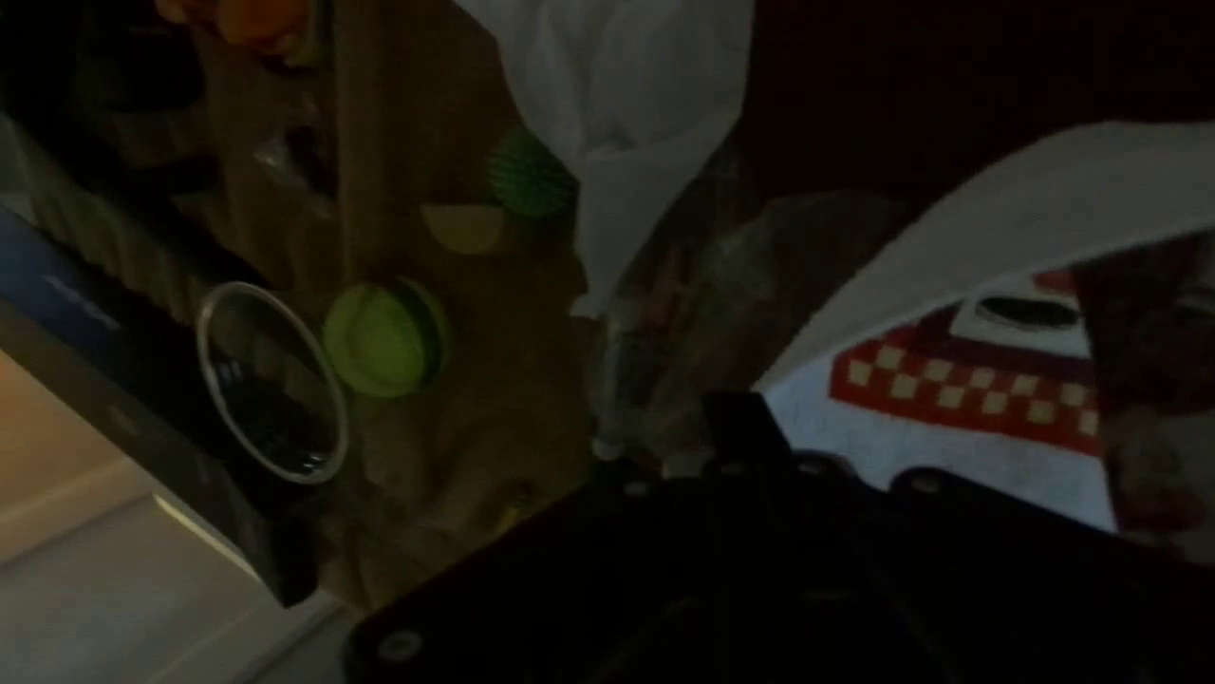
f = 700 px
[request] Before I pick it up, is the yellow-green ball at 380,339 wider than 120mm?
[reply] No
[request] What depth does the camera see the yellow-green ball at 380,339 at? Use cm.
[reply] 34.1cm
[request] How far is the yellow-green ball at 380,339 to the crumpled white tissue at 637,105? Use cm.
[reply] 17.4cm
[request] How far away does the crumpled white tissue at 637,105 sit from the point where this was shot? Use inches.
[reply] 9.9in
